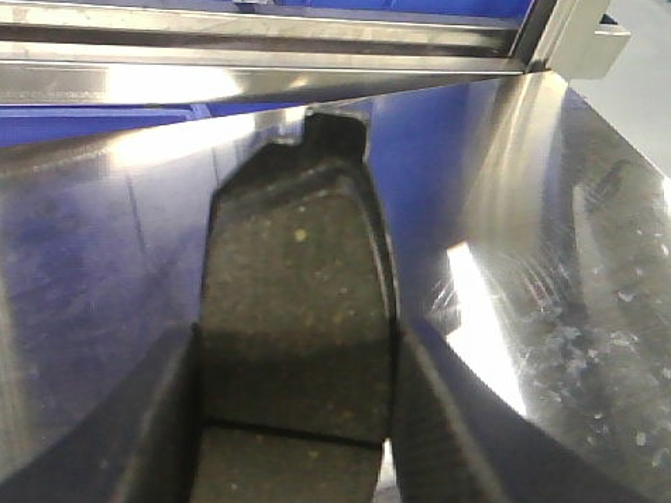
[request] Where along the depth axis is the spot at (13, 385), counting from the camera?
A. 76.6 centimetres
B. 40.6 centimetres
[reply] B
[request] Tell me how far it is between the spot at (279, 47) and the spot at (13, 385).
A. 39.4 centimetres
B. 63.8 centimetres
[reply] A
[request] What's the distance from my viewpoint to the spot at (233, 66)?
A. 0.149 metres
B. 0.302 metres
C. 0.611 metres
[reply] C
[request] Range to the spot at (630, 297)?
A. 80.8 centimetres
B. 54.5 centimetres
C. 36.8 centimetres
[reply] B
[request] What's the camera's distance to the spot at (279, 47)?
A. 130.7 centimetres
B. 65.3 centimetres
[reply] B
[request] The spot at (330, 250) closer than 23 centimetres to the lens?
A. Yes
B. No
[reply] A
